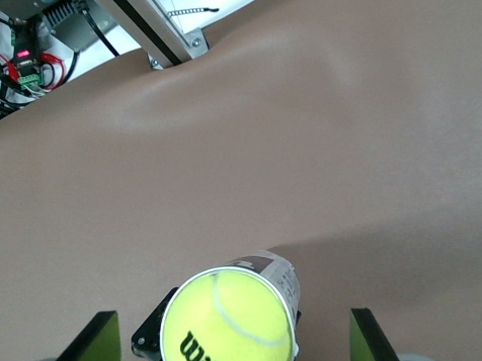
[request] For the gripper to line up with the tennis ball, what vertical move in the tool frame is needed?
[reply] Down: 0.2 centimeters.
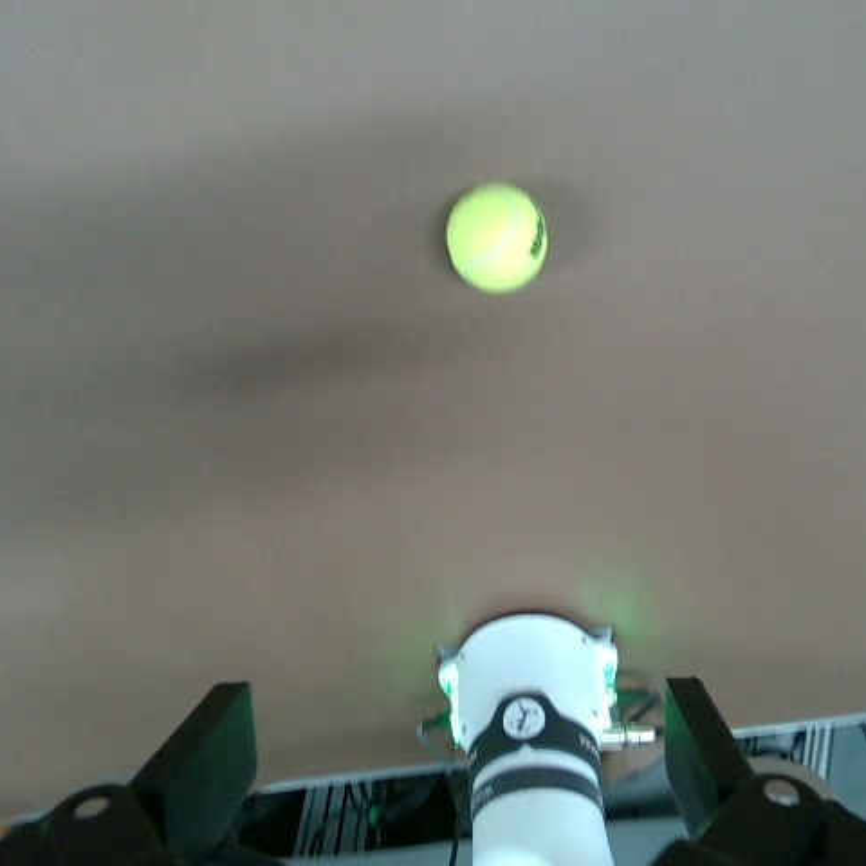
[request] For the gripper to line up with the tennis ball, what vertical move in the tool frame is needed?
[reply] Up: 15.7 centimeters.
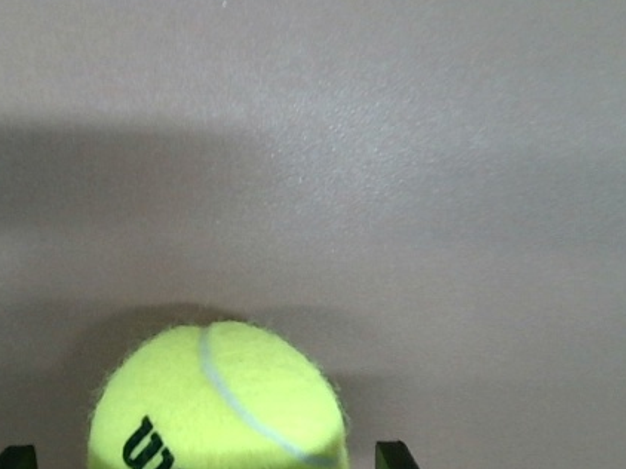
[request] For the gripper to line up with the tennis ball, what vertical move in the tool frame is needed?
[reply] Up: 1.8 centimeters.
